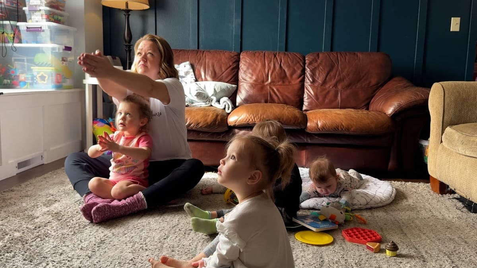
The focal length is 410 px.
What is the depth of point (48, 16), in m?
3.184
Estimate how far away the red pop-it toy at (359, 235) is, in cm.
176.2
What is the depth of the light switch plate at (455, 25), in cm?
383.8
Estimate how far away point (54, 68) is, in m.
3.256
